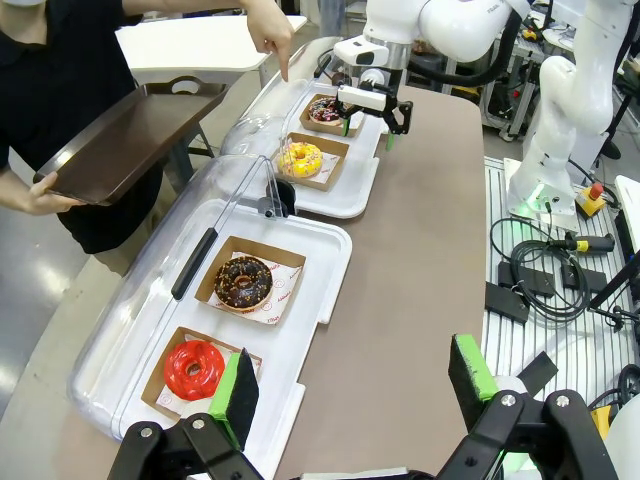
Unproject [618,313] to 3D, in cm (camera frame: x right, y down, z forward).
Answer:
(68.2, 15.5, 61.5)

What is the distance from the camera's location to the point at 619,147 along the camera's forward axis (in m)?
2.266

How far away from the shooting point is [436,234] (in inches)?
25.64

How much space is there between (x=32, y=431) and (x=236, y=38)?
6.236 ft

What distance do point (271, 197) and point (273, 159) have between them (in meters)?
0.068

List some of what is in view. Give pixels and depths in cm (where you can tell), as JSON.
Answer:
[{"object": "chocolate sprinkled donut", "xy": [243, 280], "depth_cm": 55.8}, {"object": "red glazed donut", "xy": [194, 368], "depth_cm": 47.9}, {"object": "dark donut", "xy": [325, 109]}]

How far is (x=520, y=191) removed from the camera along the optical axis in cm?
87.8

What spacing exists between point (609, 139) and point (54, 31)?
3304 mm

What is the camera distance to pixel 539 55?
1.635 metres

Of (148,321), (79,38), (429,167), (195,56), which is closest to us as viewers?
(148,321)

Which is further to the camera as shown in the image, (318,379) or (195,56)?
(195,56)

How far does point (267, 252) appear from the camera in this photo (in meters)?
0.600

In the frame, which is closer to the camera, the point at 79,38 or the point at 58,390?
the point at 79,38

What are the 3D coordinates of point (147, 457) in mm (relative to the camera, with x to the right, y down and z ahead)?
(-51, 62, 86)

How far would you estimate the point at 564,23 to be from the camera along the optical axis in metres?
1.590

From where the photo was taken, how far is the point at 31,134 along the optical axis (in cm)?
43.1

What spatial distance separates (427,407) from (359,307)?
0.618ft

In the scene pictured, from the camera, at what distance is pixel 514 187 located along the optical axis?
0.903 meters
